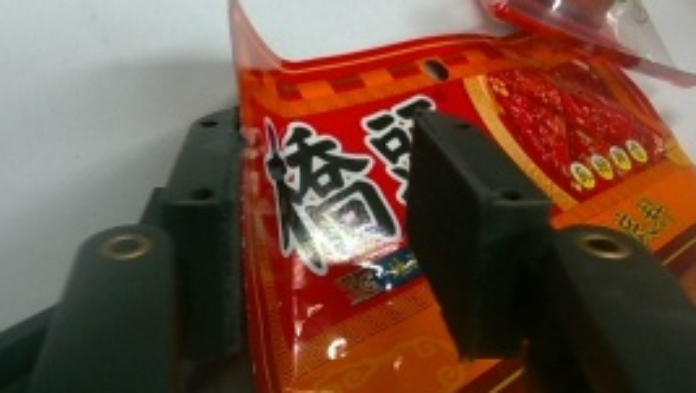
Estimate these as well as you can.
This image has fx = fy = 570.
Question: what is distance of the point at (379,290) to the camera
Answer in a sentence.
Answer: The camera sees the point at (379,290) at a depth of 10.4 centimeters.

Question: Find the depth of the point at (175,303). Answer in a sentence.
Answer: The camera sees the point at (175,303) at a depth of 6.5 centimeters.

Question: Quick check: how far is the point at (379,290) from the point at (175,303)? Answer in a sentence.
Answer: In the real scene, the point at (379,290) and the point at (175,303) are separated by 4.7 centimeters, point to point.

